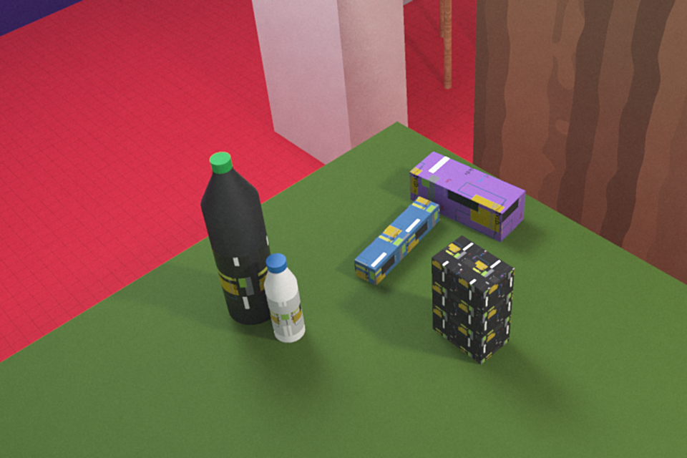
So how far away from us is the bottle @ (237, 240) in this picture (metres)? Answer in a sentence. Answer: In camera coordinates, the bottle @ (237, 240) has a depth of 1.2 m.
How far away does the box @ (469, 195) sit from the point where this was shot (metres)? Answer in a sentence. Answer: The box @ (469, 195) lies at roughly 1.5 m from the camera.
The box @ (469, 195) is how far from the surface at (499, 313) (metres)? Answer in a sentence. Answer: In the real scene, the surface at (499, 313) and the box @ (469, 195) are separated by 0.3 m, point to point.
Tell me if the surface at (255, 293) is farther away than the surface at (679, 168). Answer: Nope
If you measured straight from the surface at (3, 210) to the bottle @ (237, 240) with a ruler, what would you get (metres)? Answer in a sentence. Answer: The estimated distance from the bottle @ (237, 240) to the surface at (3, 210) is 1.9 m.
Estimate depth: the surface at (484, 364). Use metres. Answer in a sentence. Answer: The distance from the camera to the surface at (484, 364) comes out to 1.3 m.
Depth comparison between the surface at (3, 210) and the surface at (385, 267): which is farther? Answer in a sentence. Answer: Of the pair the surface at (3, 210) and the surface at (385, 267), the one farther out is the surface at (3, 210).
